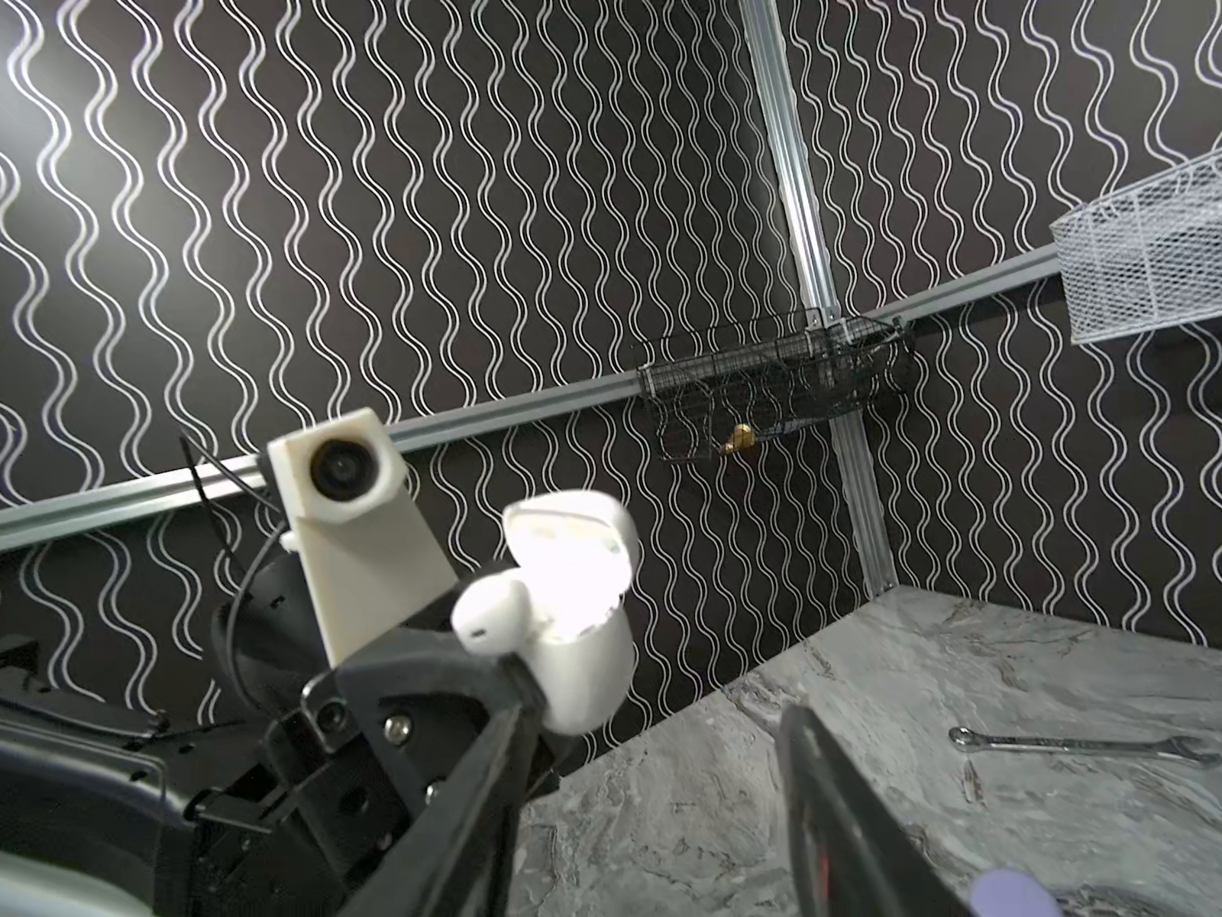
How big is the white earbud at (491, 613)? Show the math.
Physical span ≈ 1.9 cm
Endpoints: (480, 578), (504, 654)
Span in the image = √((504 - 480)² + (654 - 578)²) = 80 px
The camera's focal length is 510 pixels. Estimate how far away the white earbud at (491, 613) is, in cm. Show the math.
Depth = focal length · physical span / span in the image = 510 · 1.9 / 80 = 12.1 cm
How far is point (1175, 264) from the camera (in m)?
0.40
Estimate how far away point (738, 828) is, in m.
0.44
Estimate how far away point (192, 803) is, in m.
0.23
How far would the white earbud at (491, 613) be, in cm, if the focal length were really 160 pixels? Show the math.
Depth = focal length · physical span / span in the image = 160 · 1.9 / 80 = 3.8 cm
